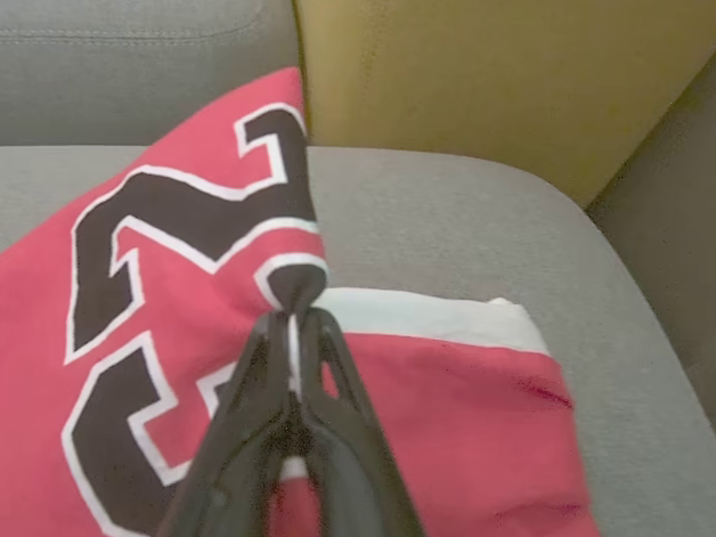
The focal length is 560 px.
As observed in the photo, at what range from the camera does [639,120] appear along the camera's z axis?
506mm

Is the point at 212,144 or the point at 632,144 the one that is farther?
the point at 632,144

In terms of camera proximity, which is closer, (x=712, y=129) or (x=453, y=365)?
(x=453, y=365)

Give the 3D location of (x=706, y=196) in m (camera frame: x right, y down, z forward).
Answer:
(0.283, -0.058, 0.493)

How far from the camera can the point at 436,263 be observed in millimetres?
306

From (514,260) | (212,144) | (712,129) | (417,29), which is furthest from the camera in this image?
(712,129)

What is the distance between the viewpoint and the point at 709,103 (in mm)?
482

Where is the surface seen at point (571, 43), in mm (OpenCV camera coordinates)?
(150, -160, 422)

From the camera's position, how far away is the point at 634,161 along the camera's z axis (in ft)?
1.840

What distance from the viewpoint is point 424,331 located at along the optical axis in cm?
21.7

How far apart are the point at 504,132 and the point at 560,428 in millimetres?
319

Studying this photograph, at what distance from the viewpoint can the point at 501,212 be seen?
34.5cm

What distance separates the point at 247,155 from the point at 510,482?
0.489 feet

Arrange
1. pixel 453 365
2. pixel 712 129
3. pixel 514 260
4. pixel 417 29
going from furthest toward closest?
1. pixel 712 129
2. pixel 417 29
3. pixel 514 260
4. pixel 453 365

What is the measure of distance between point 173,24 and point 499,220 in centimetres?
30.6

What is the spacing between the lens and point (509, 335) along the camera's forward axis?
0.229 metres

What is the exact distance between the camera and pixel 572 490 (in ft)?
0.688

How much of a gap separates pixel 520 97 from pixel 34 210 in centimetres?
36.0

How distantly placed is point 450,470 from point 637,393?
134 mm

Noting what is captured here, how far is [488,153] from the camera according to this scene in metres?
0.501

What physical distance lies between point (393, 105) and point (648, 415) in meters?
0.275

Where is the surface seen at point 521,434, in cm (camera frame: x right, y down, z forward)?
(6.0, 6.2, 21.4)

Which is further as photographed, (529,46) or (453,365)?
(529,46)
